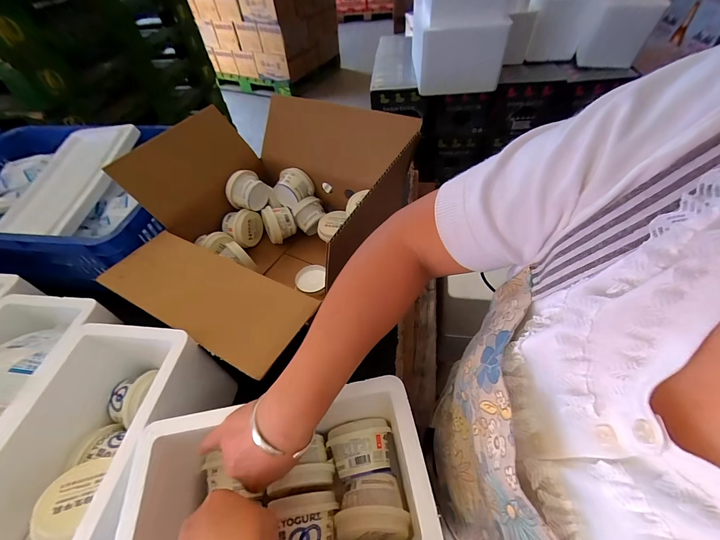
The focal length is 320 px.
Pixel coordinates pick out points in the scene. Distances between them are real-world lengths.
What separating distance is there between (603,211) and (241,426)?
33.2cm

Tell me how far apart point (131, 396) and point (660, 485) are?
1.858 ft

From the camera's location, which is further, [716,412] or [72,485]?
[72,485]

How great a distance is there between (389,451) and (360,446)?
4.4 cm

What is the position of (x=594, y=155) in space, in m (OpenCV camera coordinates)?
(0.143, -0.069, 0.192)

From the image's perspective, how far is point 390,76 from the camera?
101.2 cm

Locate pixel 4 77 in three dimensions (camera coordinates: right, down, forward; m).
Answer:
(-1.151, -0.625, 1.022)

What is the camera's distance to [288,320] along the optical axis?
1.460 feet

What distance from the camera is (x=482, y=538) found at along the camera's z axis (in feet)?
0.843

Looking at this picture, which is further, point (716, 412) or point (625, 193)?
point (625, 193)

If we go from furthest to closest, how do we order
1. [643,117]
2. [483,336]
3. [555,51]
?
[555,51]
[483,336]
[643,117]

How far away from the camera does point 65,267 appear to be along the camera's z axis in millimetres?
629

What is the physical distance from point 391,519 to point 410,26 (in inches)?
60.69

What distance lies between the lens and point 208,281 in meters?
0.489

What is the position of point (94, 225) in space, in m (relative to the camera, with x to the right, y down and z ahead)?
(-0.567, -0.094, 0.674)

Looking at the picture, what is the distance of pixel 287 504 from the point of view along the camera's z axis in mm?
350

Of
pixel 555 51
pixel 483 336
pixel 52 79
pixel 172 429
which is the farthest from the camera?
pixel 52 79

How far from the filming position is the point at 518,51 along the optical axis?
2.982ft

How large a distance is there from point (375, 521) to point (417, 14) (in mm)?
1427

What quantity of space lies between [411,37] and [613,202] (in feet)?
4.480

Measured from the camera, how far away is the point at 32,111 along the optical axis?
1109mm

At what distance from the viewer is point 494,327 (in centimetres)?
25.2
